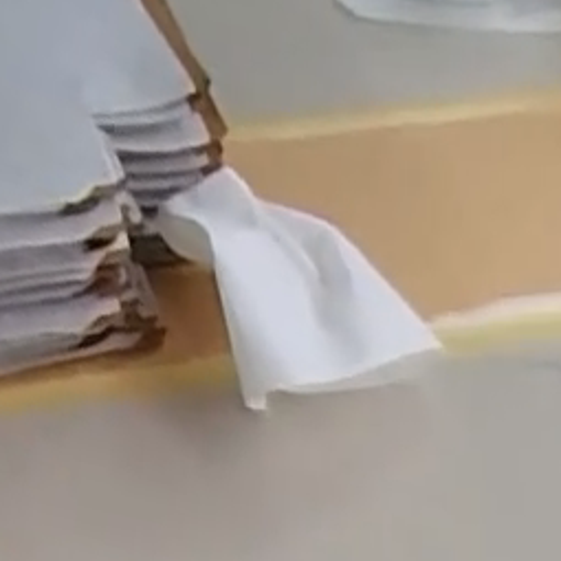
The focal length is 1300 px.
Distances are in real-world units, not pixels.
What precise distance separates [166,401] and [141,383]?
0.02m

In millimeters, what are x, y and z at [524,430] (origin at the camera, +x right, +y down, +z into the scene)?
(96, 59, 511)

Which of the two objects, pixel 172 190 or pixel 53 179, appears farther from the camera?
pixel 172 190

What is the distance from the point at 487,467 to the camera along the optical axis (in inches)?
19.69

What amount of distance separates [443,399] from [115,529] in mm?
143

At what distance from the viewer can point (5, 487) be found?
467 mm

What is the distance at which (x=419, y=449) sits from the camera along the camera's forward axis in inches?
19.78

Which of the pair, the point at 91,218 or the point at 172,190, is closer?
the point at 91,218

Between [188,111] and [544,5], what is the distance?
301mm

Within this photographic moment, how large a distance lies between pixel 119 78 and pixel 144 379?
0.12 metres

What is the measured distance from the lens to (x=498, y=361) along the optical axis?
531mm

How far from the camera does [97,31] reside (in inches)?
21.42

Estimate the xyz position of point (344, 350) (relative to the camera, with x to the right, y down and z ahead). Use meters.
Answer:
(0.024, 0.026, 0.483)

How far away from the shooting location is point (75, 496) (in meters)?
0.47

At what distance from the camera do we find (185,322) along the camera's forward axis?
56.9 centimetres

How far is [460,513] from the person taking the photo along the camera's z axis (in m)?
0.49

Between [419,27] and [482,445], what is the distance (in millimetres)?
308

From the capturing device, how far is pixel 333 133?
0.65m

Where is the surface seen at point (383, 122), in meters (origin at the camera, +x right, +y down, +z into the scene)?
(0.053, -0.080, 0.673)

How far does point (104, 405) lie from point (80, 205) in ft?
0.26
